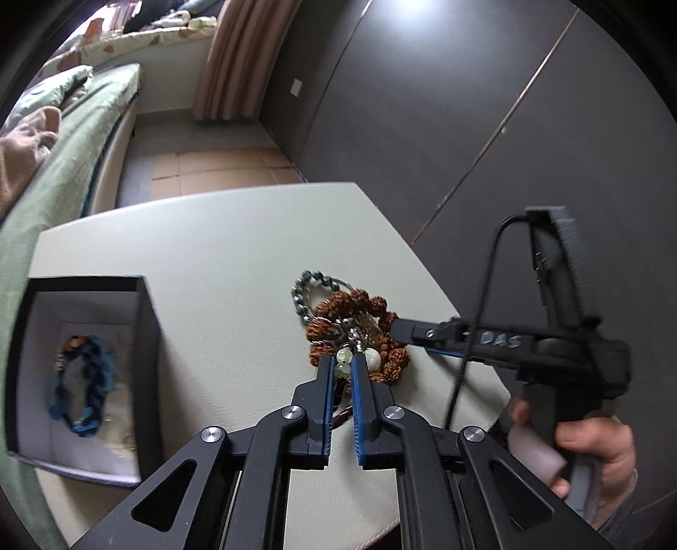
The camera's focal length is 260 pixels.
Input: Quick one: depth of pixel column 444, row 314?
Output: approximately 276 mm
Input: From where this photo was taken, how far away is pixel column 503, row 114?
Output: approximately 405 mm
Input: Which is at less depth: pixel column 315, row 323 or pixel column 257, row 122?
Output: pixel column 315, row 323
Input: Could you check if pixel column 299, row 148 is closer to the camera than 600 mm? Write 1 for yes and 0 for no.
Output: 0
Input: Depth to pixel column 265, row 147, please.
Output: approximately 1207 mm
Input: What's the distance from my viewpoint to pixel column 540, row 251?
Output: approximately 133 mm
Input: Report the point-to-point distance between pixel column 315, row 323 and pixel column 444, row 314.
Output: approximately 155 mm
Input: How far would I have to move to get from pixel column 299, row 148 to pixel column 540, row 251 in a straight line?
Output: approximately 1213 mm
